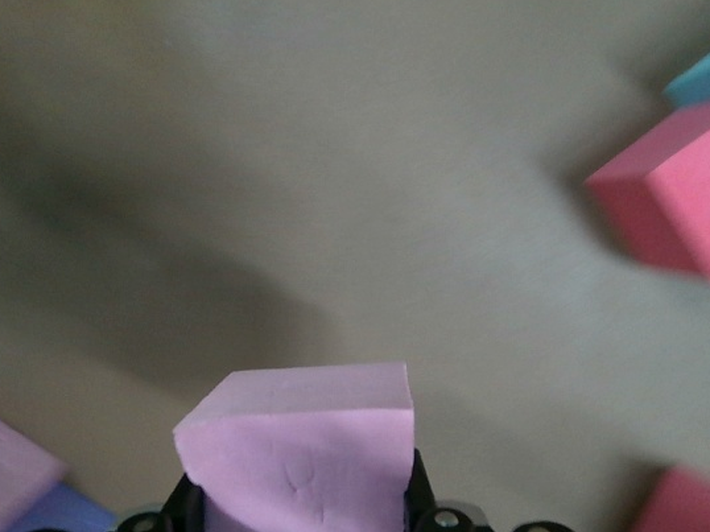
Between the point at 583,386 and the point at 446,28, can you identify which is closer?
the point at 446,28

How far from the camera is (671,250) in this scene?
244 mm

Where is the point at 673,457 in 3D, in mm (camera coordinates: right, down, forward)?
(182, 109, 289)

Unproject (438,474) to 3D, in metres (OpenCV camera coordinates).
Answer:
(0.048, 0.119, 0.289)

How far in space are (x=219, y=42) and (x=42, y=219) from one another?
135 millimetres

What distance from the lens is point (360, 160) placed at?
10.63 inches

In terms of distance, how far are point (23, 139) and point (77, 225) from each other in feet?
0.17

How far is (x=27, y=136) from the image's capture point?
0.27 meters

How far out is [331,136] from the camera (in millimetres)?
269

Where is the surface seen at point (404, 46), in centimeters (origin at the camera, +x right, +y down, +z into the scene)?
(2.5, -11.2, 26.4)

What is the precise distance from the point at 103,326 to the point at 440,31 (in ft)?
0.78

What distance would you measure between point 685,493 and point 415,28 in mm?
288

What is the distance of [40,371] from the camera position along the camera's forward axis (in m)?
0.28

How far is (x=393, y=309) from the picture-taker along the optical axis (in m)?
0.28

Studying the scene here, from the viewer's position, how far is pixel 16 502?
9.61 inches

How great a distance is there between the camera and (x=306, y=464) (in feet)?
0.41

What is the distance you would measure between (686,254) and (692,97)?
0.272 feet

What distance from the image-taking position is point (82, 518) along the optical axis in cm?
27.4

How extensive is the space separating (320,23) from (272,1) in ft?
0.09
